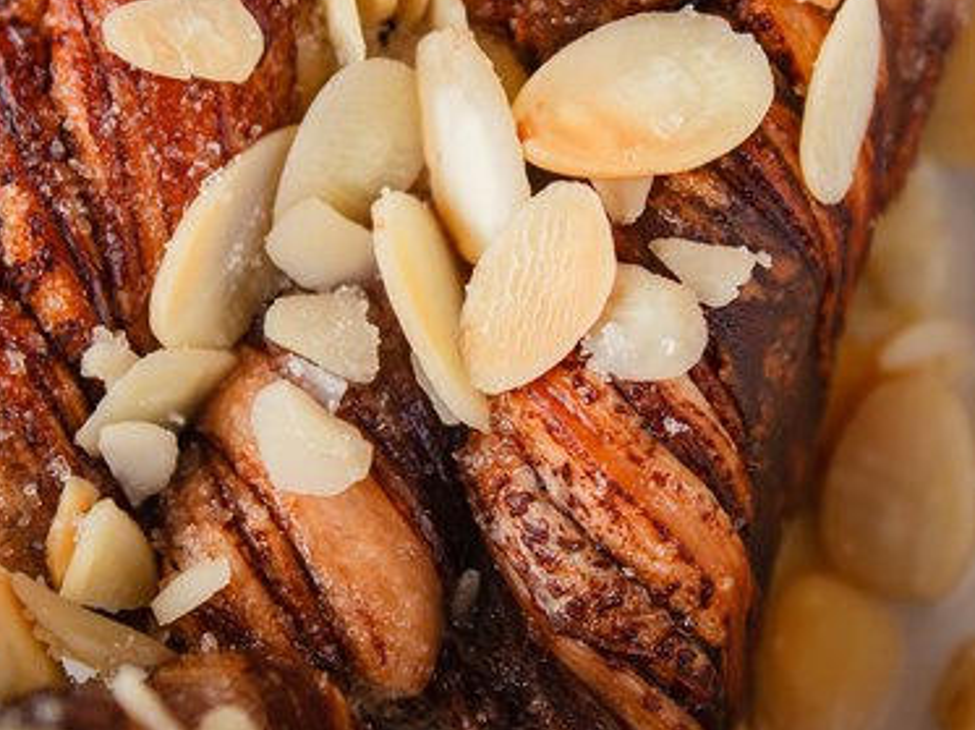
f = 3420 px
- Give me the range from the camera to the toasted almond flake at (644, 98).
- 265 mm
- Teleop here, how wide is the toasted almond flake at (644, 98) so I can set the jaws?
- 12 mm
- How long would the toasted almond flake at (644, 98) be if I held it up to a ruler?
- 20 mm
